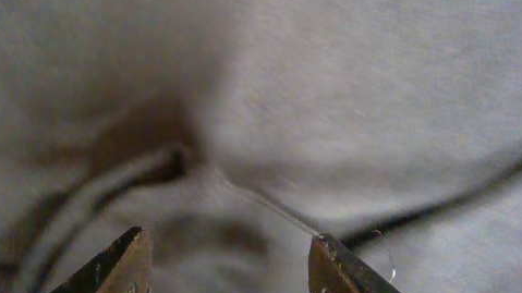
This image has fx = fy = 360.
Looking at the wrist camera feed, what's the up/down separation between the garment at pixel (347, 56) and the gripper's pointing line, in centimetres? Say it as you would aloud.
up: three centimetres
How far in front of the tool tip does the garment at pixel (347, 56) sit along the tool axis, ignoring sideways offset, in centimetres? Say it as you would aloud.
eight centimetres
Relative to where the hand is now, is the garment at pixel (347, 56) left or right?
right
